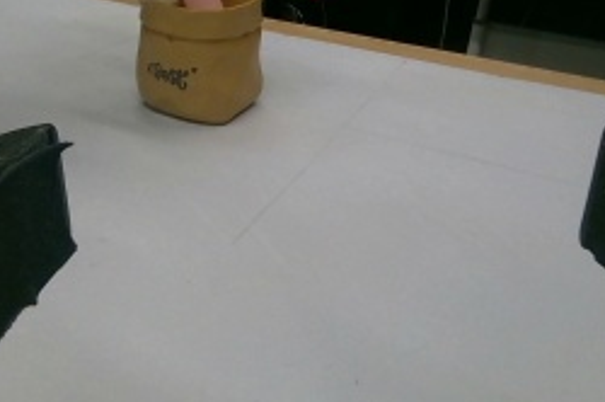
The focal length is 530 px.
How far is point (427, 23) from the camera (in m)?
1.753
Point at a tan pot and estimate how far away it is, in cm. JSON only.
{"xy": [197, 66], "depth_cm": 32.0}
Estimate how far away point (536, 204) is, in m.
0.272
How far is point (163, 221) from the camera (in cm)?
25.3
